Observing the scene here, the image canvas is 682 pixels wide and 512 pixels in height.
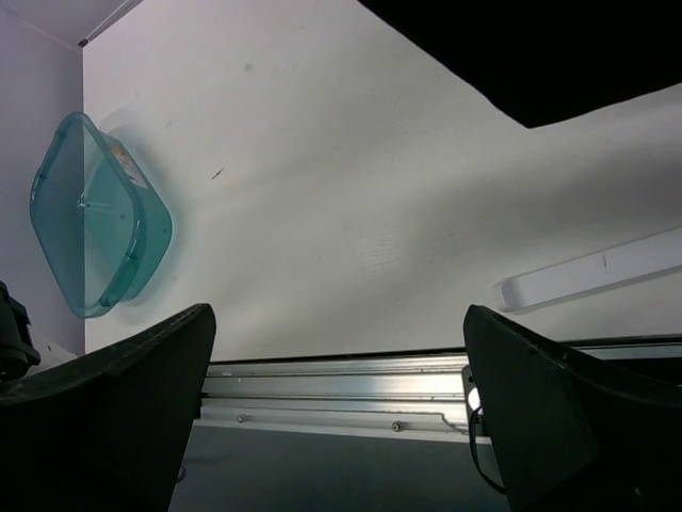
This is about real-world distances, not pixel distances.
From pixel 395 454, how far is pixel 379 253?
229 mm

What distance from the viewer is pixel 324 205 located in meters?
0.546

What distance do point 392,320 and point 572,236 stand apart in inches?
8.05

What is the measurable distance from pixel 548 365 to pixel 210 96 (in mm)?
710

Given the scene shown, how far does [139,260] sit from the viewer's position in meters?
0.646

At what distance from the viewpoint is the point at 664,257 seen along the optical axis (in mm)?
339

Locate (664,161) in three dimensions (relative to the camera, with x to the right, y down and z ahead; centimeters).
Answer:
(28.1, -8.0, 35.8)

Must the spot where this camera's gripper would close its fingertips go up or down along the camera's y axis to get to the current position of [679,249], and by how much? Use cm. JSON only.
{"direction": "up", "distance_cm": 2.3}

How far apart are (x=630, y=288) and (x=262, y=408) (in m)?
0.455

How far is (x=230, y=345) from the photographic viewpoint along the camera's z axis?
615mm

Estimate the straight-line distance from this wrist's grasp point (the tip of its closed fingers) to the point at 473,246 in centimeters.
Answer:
32.5

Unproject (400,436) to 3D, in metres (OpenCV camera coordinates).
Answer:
(0.069, 0.204, 0.468)

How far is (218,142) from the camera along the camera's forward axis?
66.4cm

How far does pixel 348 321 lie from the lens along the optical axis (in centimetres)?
51.2

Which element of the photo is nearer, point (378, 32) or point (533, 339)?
point (533, 339)

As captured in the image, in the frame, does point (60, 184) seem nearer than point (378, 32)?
No

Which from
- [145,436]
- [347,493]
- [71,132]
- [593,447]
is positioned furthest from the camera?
[71,132]

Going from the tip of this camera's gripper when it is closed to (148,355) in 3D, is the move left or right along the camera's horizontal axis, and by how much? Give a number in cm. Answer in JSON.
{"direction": "left", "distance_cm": 4.3}

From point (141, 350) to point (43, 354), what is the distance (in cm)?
41.5

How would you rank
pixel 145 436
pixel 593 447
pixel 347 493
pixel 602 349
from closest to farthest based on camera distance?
pixel 593 447
pixel 145 436
pixel 602 349
pixel 347 493

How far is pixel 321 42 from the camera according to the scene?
1.875 feet

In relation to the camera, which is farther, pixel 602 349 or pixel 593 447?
pixel 602 349

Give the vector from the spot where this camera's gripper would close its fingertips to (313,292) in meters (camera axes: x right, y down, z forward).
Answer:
(-0.029, 0.031, 0.395)

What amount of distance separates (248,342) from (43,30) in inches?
34.82

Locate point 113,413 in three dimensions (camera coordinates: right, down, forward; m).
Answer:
(-0.047, 0.033, 0.086)

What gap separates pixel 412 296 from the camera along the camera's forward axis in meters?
0.472

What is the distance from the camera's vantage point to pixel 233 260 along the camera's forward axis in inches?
24.60
